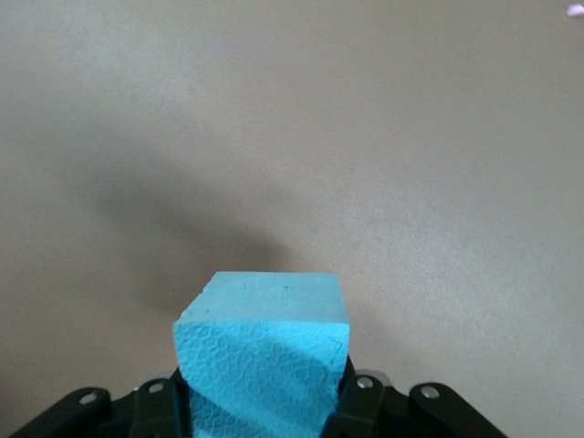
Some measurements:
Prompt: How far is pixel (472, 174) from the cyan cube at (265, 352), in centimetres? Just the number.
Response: 19.5

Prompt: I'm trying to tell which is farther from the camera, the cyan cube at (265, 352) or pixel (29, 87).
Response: pixel (29, 87)

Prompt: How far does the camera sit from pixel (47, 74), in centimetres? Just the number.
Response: 24.0

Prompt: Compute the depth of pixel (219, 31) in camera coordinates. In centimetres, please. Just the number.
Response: 23.8

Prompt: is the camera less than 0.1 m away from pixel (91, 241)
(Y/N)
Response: N

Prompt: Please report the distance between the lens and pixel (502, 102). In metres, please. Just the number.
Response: 0.236

